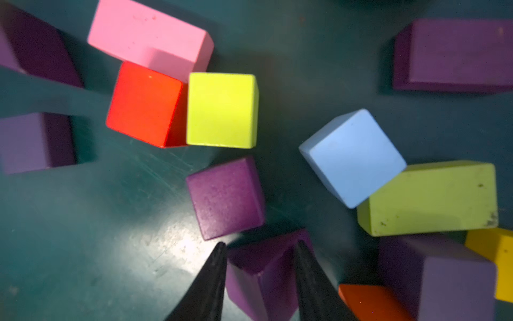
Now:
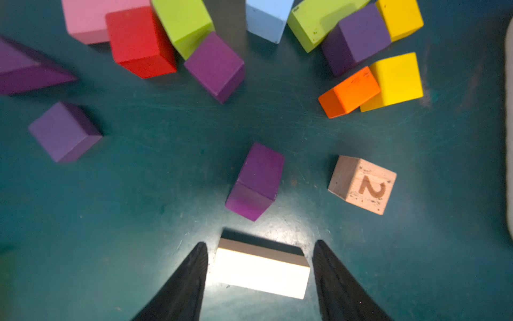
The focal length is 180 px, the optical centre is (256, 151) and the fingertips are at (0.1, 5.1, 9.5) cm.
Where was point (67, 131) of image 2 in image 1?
[31, 150]
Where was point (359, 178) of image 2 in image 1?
out of view
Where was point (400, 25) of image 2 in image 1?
out of view
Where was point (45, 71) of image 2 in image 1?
[33, 76]
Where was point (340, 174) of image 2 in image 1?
out of view
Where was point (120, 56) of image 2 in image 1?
[114, 121]
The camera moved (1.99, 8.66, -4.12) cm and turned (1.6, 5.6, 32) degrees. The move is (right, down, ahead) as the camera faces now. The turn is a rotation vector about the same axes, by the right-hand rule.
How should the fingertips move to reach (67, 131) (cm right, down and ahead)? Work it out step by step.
Match in image 1: (31, 150)
Lens distortion: small
With the camera's turn undone = (31, 150) rotated by (-1.6, -5.6, -32) degrees = (20, 297)
Disparity in y = 297 - 131 = 166 px
Pixels from centre = 297 - 151 = 146 px
Depth = (focal length * move down - pixels from centre * move ahead) / disparity = (180 * 8.66 - 146 * (-4.12)) / 166 = (1558.8 - (-601.52)) / 166 = 2160.32 / 166 = 13.0 cm
Right of the camera ≈ -13.7 cm
Down from the camera ≈ -1.3 cm
Offset = (right, down, depth) - fingertips = (-13.7, -1.3, 13.0) - (0.1, 5.1, 9.5) = (-13.8, -6.4, 3.5) cm
Would closing now pinch that exact spot? no
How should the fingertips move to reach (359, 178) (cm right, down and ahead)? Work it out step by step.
Match in image 1: out of view, so can't triangulate
Depth by eye ≈ 12.8 cm
Right of the camera = (x - centre x) * depth / focal length = (359 - 256) * 12.8 / 180 = 7.3 cm
Down from the camera = (y - centre y) * depth / focal length = (178 - 151) * 12.8 / 180 = 1.9 cm
Offset = (right, down, depth) - fingertips = (7.3, 1.9, 12.8) - (0.1, 5.1, 9.5) = (7.2, -3.2, 3.3) cm
Would closing now pinch that exact spot? no
